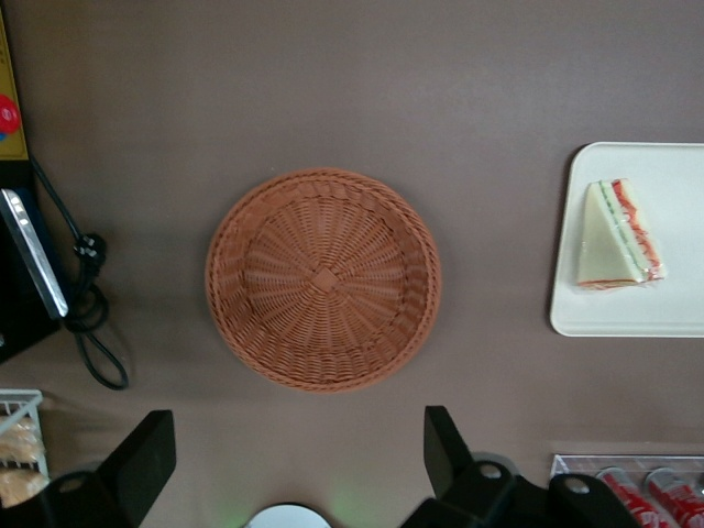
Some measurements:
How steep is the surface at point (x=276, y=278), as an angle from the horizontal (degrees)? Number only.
4
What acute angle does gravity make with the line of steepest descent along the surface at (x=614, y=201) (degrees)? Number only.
75
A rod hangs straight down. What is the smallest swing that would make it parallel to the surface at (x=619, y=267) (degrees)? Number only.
18
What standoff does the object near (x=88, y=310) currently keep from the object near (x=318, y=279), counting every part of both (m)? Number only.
0.147
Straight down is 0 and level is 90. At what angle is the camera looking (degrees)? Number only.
14
